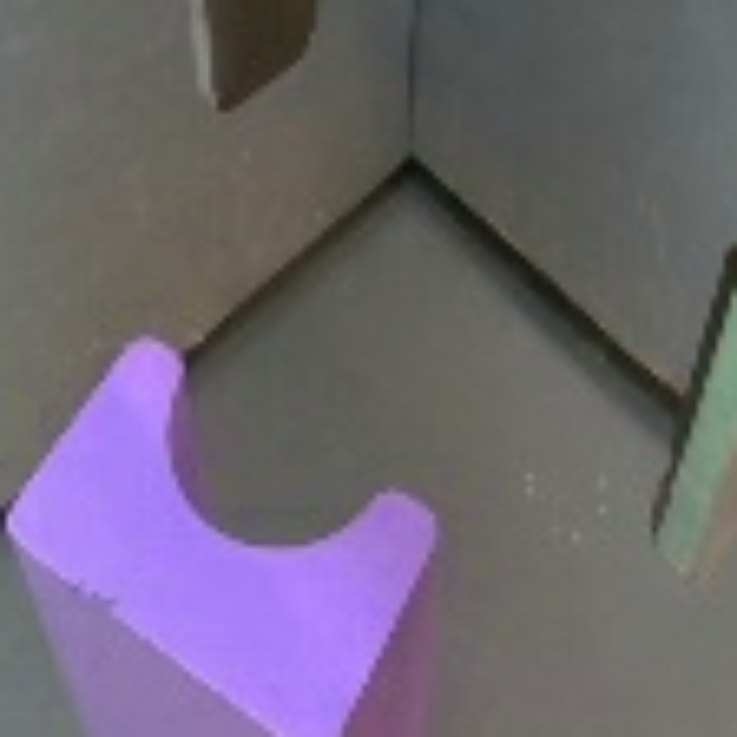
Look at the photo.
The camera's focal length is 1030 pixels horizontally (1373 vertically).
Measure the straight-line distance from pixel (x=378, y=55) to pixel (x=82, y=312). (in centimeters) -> 14.0 cm.
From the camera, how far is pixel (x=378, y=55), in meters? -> 0.409 m.
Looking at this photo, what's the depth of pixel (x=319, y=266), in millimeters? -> 399 mm.
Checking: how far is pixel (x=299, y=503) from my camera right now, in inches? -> 13.5 in.
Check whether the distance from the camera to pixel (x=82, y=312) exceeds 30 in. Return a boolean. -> False
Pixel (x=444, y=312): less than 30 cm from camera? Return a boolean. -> False
